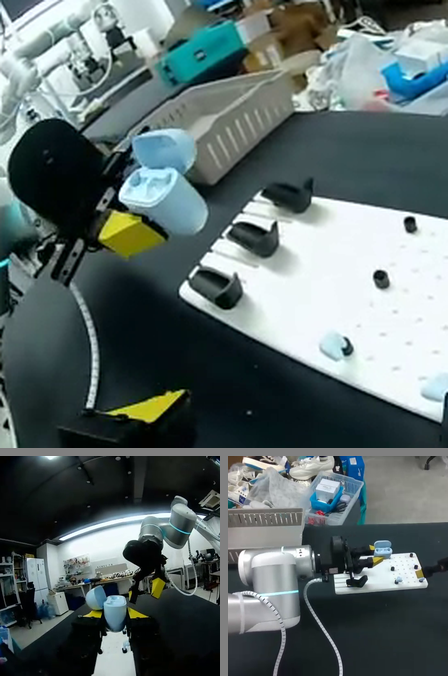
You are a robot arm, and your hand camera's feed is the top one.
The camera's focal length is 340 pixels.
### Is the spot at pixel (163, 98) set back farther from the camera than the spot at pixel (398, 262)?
yes

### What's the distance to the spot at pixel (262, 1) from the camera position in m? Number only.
3.373

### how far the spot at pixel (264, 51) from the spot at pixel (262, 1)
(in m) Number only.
1.323

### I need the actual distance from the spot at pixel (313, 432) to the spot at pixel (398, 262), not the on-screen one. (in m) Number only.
0.147

